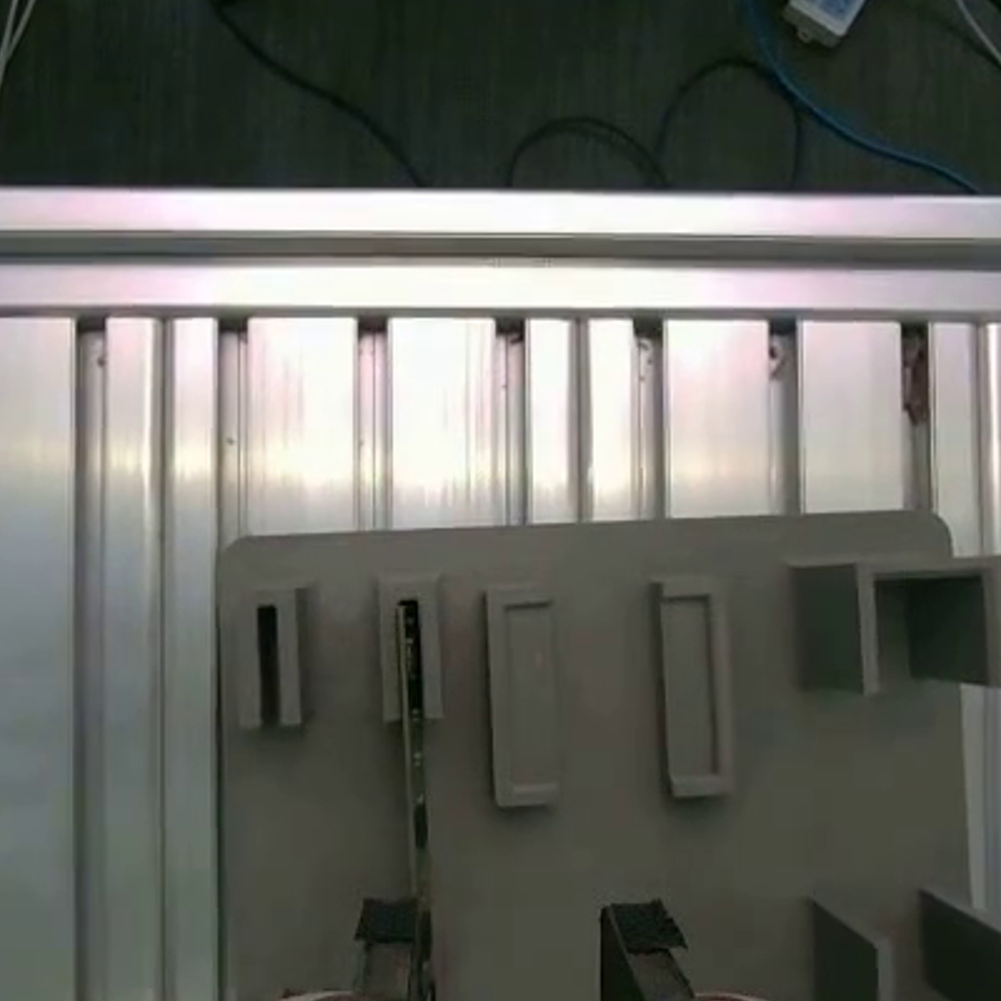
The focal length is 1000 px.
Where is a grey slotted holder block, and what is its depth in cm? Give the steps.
Location: (839, 804)
Endpoints: (224, 849), (964, 822)
Size in pixels = √((964 − 224)² + (849 − 822)²) = 740 px
Actual size ≈ 20.8 cm
Depth = focal length × actual size / size in pixels = 1000 × 20.8 / 740 = 28.1 cm
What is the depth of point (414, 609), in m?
0.259
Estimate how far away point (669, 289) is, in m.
0.288
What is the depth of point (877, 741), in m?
0.278
